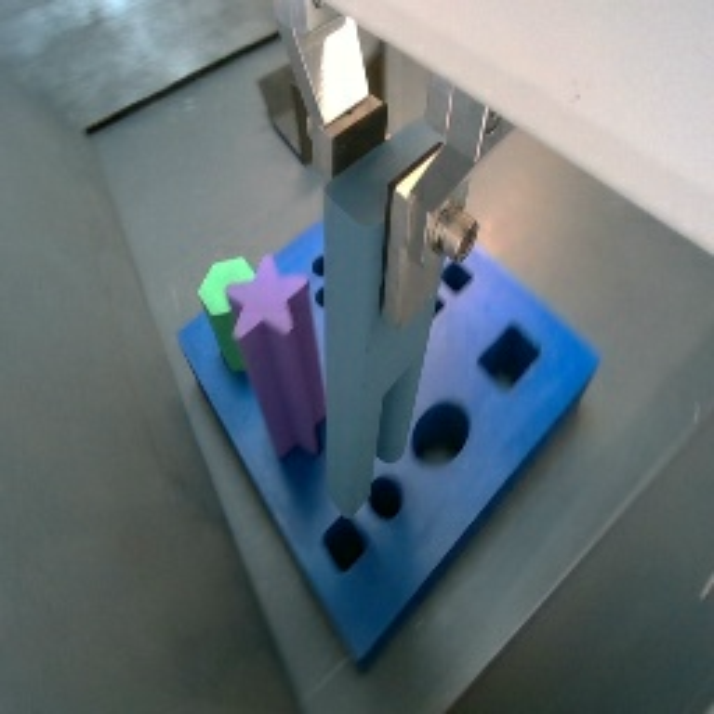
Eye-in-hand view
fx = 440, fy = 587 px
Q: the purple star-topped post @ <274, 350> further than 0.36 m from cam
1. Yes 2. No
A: 2
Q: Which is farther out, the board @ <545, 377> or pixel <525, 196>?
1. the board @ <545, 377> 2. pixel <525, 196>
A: 2
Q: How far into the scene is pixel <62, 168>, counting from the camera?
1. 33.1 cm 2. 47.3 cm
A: 2
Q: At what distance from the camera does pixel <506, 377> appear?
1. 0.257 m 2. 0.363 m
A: 2
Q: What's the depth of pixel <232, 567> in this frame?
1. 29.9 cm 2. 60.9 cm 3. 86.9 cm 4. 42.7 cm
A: 1
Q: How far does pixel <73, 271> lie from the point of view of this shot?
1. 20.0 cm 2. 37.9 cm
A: 2
